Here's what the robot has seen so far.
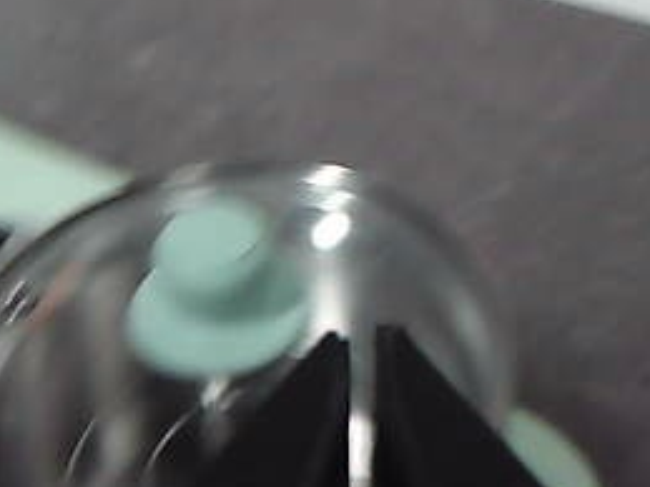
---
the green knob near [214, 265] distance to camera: 11.6 inches
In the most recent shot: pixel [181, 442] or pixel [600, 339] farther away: pixel [600, 339]
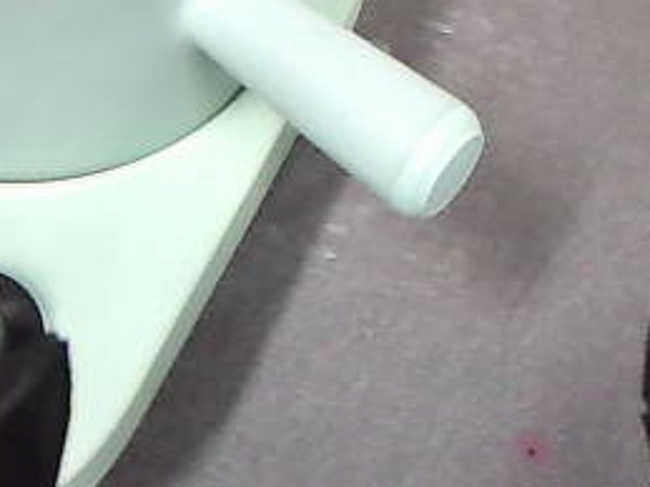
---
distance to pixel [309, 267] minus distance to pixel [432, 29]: -2.4 inches
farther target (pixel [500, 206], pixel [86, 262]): pixel [500, 206]
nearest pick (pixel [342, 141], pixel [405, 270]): pixel [342, 141]
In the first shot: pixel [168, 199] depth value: 14.8 inches
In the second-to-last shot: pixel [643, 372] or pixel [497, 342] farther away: pixel [643, 372]
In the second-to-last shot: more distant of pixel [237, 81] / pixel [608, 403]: pixel [237, 81]
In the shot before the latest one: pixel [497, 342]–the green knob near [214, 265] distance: 3.3 inches
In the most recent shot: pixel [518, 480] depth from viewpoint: 13.9 inches
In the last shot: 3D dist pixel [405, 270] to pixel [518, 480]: 3.1 inches
